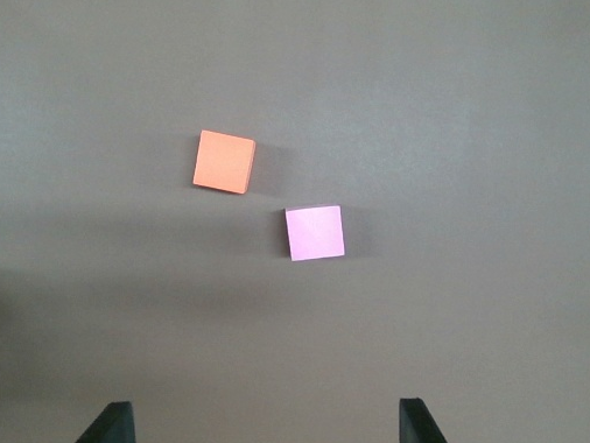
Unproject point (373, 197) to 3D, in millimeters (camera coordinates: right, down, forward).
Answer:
(101, -30, 580)

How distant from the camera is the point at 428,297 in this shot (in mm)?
593

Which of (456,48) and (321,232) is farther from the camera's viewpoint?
(456,48)

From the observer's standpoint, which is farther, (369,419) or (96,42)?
(369,419)

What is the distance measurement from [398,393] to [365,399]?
45 millimetres

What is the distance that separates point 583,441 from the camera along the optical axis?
0.61 meters

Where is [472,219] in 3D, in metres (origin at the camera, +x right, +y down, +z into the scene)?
(0.231, -0.002, 0.584)

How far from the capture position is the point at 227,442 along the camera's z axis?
60.9 centimetres

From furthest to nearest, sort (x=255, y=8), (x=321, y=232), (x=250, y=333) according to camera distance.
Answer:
(x=250, y=333), (x=255, y=8), (x=321, y=232)

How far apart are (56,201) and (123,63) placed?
192 mm

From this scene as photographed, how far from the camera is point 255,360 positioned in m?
0.60

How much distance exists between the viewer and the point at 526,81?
0.57 metres

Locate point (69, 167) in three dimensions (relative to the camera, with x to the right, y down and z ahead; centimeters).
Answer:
(-28.5, -6.8, 57.2)

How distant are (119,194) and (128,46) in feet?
0.60

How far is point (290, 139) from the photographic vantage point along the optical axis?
572 millimetres

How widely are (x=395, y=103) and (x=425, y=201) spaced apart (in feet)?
0.42

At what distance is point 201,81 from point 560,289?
0.54 metres

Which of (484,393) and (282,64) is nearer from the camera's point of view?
(282,64)

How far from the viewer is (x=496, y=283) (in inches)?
23.31

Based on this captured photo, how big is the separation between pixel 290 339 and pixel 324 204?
0.18m

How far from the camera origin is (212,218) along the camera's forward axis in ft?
1.90

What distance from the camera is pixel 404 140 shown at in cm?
57.3

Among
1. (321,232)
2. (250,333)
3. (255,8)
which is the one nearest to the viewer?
(321,232)
